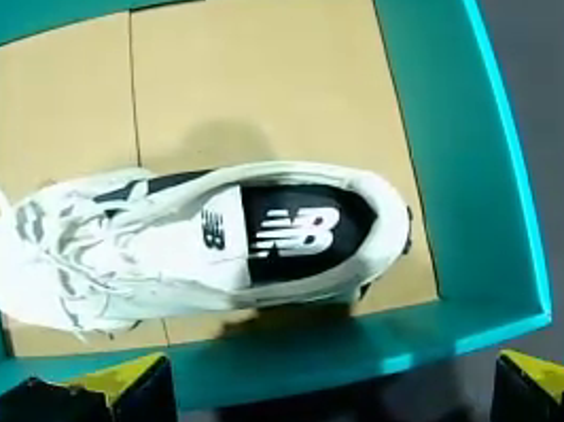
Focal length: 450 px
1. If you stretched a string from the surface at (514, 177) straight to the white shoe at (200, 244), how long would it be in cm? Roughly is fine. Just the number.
16
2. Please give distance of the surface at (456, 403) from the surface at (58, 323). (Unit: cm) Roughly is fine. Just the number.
30
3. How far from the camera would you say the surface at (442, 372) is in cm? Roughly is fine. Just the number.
33
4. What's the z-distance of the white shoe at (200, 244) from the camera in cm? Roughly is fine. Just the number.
23
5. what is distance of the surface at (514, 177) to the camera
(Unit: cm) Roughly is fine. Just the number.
21
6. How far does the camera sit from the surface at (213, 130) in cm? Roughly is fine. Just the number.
34
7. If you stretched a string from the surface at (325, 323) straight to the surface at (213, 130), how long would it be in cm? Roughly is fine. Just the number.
17
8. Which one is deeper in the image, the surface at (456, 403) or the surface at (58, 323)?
surface at (456, 403)
